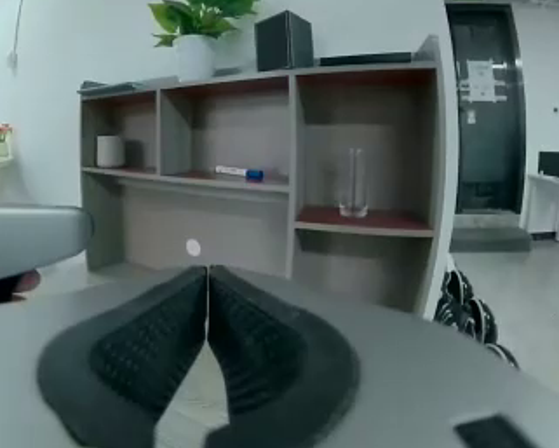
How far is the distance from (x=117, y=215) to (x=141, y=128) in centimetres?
31.3

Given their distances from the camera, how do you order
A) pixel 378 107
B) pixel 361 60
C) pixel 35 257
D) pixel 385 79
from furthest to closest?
pixel 378 107, pixel 385 79, pixel 361 60, pixel 35 257

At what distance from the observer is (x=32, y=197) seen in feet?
3.214

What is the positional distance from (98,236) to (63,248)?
2.493ft

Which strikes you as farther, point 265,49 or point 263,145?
point 263,145

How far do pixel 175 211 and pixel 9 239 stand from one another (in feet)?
2.180

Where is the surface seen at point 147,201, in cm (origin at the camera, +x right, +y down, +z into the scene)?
(-39.8, -5.3, 73.7)

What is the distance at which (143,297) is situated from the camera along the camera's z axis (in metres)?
0.080

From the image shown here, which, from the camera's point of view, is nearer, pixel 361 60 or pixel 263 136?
pixel 361 60

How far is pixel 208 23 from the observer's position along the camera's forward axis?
437mm

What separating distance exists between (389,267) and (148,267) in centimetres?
68.8

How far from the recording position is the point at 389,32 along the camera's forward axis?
1.502 ft

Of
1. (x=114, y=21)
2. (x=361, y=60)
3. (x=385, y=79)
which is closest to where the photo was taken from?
(x=361, y=60)

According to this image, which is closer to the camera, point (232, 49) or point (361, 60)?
point (361, 60)

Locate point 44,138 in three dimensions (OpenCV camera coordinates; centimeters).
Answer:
(-105.9, -32.2, 84.4)

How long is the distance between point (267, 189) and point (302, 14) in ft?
1.340

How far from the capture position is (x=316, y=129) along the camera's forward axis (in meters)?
0.566

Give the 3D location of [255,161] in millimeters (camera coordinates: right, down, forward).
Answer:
(-56, -148, 621)

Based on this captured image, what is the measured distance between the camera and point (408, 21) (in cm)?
44.2

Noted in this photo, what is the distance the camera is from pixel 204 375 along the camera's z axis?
476mm

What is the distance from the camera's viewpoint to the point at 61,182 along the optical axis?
2.836 ft

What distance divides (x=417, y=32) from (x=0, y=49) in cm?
222.3

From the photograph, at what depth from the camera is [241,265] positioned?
2.345 ft
